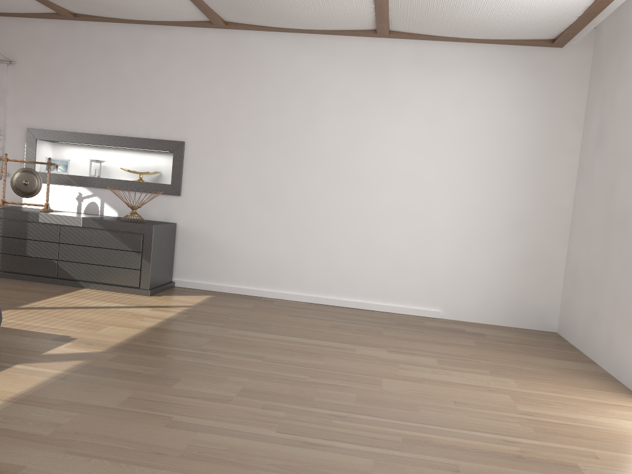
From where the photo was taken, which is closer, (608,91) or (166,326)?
(166,326)

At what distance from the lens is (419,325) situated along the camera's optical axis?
4514 mm

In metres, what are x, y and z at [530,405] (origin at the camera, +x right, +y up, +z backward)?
(1.12, -0.88, -2.85)

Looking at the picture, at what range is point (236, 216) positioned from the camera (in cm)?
510

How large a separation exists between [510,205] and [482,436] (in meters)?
2.79

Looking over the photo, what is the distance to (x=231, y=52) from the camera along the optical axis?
16.4ft

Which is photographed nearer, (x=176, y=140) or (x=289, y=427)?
(x=289, y=427)

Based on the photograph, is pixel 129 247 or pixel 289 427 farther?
pixel 129 247

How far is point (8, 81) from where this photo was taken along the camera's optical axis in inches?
210

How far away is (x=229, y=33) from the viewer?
16.4 feet

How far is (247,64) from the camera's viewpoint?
16.4 ft

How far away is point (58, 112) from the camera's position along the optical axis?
17.3 feet

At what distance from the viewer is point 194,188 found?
5.14 meters

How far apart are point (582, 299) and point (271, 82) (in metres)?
3.19

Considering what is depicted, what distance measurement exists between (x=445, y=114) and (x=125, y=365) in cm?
336

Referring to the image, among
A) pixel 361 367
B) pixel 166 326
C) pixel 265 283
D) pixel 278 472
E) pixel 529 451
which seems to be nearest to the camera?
pixel 278 472

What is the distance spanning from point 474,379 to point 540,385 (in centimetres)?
39

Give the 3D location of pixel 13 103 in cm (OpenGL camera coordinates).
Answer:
(-295, 130, -533)

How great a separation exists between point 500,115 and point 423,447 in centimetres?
335

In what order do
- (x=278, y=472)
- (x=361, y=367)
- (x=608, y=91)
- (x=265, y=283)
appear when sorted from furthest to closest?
(x=265, y=283)
(x=608, y=91)
(x=361, y=367)
(x=278, y=472)

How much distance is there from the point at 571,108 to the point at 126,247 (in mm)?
3967

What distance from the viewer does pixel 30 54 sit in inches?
208

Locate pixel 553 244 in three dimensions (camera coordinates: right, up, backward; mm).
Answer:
(2049, -61, -4726)
